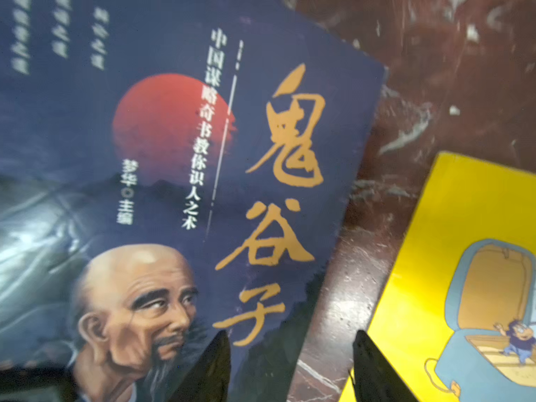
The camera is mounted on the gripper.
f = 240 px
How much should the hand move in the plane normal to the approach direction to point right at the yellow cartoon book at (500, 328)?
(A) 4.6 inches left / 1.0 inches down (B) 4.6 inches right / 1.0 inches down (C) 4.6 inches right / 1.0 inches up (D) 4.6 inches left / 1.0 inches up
B
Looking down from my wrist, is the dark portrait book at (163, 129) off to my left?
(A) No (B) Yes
B
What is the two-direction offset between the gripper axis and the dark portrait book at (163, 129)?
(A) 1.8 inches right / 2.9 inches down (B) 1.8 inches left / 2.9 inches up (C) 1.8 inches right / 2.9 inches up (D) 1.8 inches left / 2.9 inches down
B
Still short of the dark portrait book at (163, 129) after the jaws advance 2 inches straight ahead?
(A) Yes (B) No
B
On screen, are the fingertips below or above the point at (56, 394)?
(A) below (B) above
B
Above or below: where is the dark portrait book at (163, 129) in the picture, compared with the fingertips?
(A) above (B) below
A
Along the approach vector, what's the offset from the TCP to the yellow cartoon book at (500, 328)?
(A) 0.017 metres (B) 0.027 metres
B
